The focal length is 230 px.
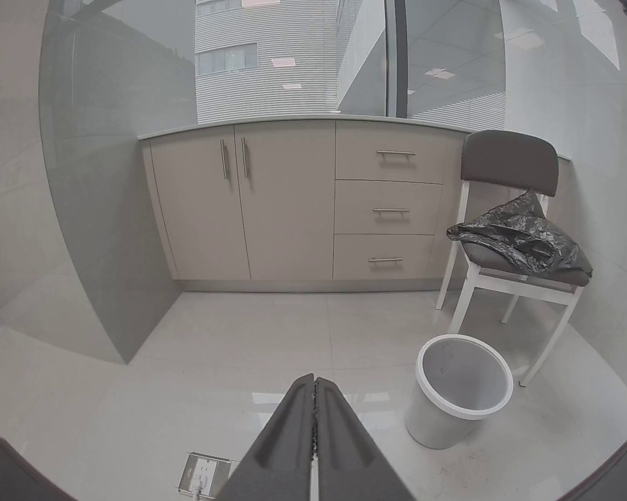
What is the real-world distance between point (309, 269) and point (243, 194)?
1.397 feet

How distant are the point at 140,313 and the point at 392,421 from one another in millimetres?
993

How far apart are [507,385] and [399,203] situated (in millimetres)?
725

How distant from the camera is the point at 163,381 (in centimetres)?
63.5

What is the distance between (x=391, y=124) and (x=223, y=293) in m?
1.08

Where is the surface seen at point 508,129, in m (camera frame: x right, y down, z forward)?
(1.324, -0.837, 1.193)

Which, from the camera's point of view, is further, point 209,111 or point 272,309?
point 209,111

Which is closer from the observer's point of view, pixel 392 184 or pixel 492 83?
pixel 392 184

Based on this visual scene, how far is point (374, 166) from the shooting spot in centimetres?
84.3

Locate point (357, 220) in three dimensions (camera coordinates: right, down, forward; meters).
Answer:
(0.179, -0.125, 0.934)

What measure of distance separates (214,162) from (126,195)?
367mm

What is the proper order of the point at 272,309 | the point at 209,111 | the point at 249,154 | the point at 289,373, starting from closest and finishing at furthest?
the point at 289,373 → the point at 249,154 → the point at 272,309 → the point at 209,111

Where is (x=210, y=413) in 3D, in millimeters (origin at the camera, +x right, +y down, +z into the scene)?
(-305, 482, 555)

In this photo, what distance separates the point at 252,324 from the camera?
0.93 m

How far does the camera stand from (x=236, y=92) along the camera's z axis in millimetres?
1171

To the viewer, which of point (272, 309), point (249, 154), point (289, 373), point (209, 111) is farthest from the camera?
point (209, 111)

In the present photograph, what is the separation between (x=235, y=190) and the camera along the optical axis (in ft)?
2.88

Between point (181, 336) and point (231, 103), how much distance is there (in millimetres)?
1290

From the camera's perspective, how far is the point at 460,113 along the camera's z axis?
3.837ft

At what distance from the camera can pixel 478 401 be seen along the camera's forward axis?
46.0cm

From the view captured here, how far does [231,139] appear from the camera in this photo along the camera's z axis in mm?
796

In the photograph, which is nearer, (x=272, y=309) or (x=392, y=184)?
(x=392, y=184)

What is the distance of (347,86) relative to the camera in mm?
1150
